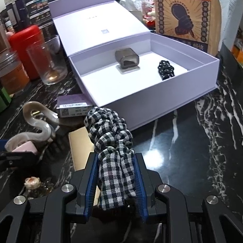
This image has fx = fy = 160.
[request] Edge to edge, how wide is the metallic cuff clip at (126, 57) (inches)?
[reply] 2.0 inches.
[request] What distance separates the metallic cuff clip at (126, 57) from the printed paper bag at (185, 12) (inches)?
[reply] 7.1 inches.
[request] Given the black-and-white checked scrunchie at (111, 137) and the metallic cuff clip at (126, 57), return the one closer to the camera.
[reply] The black-and-white checked scrunchie.
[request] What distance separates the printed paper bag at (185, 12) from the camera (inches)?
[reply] 11.4 inches.
